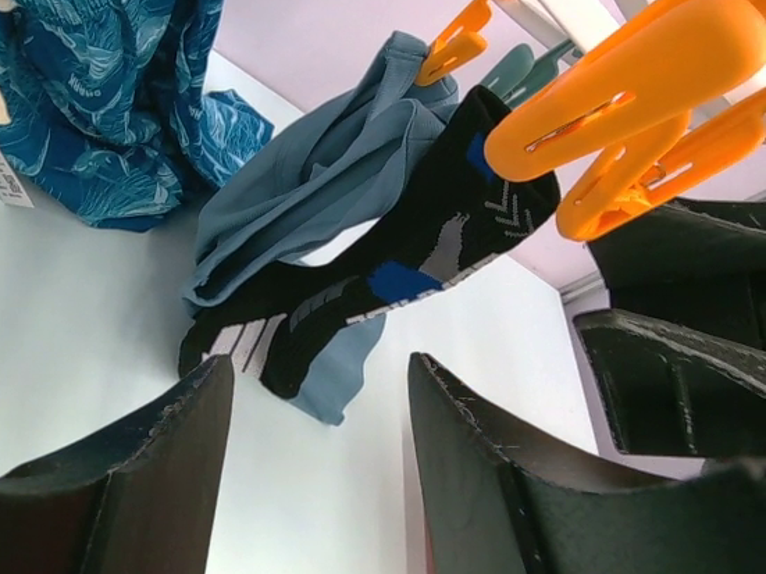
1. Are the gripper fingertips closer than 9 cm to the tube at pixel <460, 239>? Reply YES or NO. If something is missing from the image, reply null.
null
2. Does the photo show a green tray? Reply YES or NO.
NO
